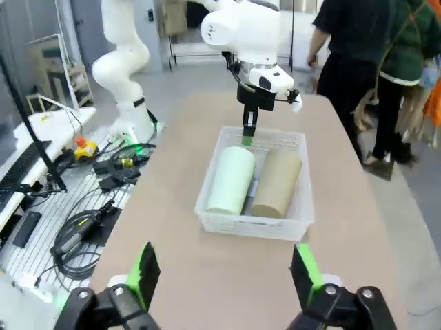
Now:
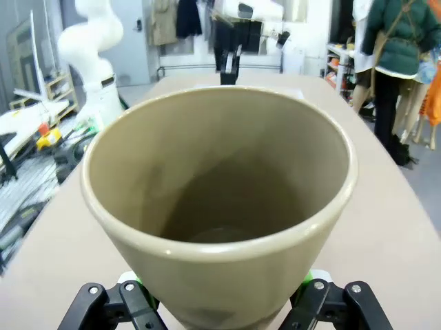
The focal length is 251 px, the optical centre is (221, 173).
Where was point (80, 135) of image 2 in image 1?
[117, 147]
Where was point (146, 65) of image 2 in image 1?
[158, 56]
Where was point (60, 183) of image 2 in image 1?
[104, 192]
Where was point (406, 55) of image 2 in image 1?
[410, 62]
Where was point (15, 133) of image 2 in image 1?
[50, 141]
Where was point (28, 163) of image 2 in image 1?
[68, 172]
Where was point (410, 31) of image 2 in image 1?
[415, 38]
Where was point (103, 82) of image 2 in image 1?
[134, 103]
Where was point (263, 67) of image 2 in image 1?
hidden
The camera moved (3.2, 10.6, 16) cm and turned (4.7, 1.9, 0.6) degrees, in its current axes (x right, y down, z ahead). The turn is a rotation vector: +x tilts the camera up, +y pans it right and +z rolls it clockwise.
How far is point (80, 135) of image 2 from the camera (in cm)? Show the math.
Match in image 1: (117, 147)
Lens distortion: too large to triangulate
Depth ≈ 74.1 cm
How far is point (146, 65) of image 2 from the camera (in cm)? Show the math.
Match in image 1: (158, 56)
Lens distortion: too large to triangulate
Depth ≈ 342.0 cm
